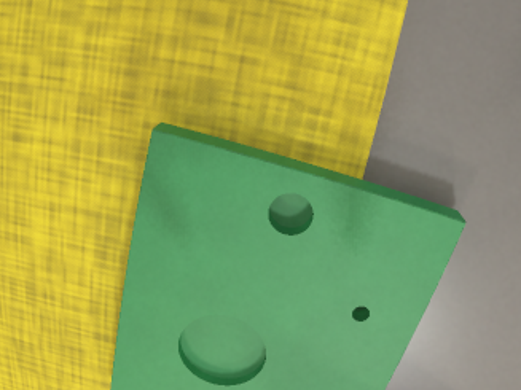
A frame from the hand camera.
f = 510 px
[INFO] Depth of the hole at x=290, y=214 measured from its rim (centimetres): 0.8
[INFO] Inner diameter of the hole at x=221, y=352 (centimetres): 3.9
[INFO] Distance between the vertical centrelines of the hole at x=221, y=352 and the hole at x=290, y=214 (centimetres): 7.2
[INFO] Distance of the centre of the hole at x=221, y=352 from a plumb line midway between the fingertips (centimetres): 3.7
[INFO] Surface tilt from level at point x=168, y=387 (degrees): 0
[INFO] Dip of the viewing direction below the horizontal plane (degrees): 70
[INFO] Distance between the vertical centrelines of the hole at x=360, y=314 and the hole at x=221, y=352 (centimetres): 6.3
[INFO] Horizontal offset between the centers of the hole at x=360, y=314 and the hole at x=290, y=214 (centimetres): 5.3
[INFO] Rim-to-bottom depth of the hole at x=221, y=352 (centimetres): 0.5
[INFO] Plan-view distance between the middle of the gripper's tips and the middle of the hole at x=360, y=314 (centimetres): 2.8
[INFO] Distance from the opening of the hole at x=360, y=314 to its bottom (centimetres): 0.8
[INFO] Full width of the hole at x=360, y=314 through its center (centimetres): 0.8
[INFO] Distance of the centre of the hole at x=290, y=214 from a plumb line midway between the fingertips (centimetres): 6.1
